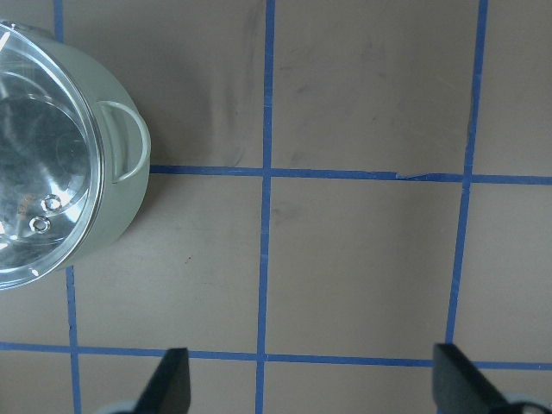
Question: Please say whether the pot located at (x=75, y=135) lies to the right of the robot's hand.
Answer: no

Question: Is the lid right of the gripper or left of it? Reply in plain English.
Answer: I'm going with left.

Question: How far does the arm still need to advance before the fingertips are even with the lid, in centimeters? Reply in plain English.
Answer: 28.3 cm.

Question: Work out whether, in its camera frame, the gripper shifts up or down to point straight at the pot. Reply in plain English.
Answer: Move up in the image.

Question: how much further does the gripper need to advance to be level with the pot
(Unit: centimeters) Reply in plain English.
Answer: 28.0 cm forward.

